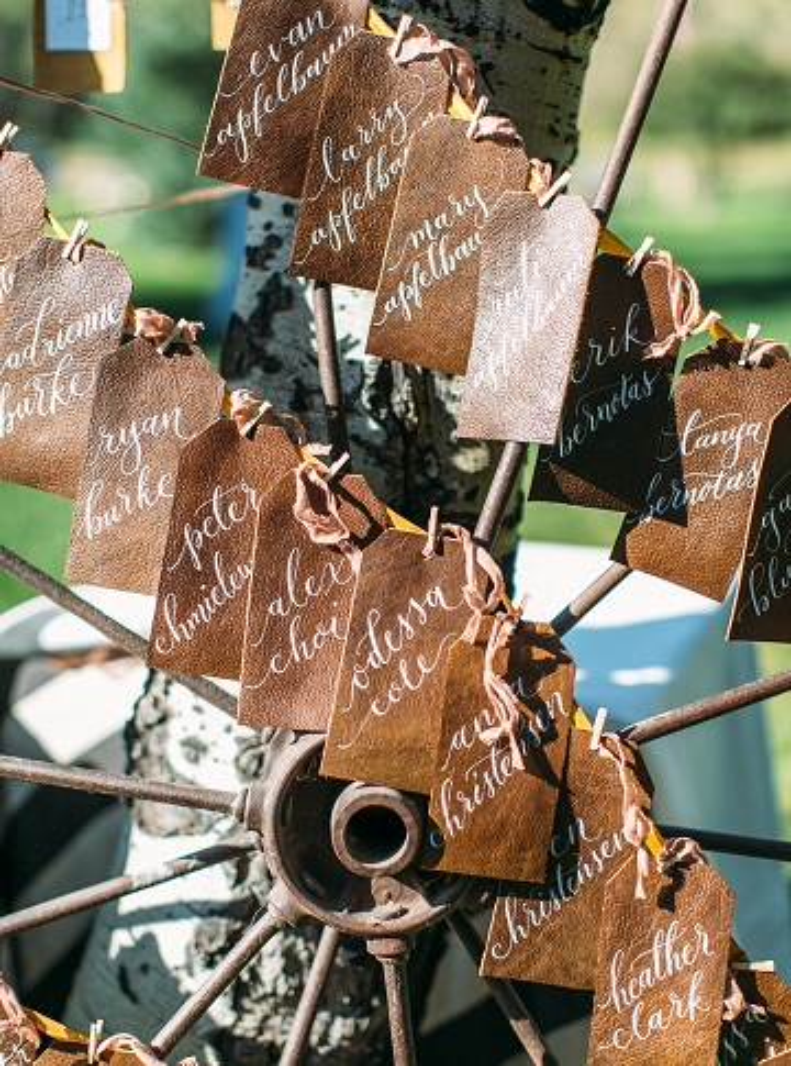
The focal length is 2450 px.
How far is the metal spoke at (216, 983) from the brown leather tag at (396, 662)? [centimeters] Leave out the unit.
19.4
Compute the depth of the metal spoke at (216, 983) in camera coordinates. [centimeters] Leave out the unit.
114.5
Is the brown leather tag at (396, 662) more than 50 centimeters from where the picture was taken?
Yes
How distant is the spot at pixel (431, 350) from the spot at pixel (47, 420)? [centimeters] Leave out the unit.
17.6
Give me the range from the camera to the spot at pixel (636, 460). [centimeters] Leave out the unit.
108.4
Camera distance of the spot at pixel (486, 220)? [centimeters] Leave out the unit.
106.6
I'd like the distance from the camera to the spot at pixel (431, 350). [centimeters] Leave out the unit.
108.5
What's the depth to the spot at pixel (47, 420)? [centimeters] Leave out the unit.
109.8
